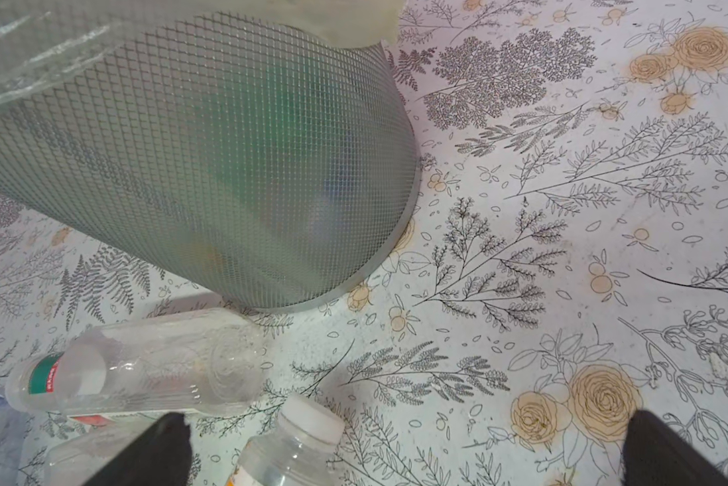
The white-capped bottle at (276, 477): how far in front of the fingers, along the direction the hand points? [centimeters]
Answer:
9.0 centimeters.
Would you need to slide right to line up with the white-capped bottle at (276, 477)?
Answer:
Nope.
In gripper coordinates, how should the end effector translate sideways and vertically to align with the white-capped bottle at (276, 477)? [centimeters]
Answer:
7.3 centimeters left / 15.4 centimeters down.
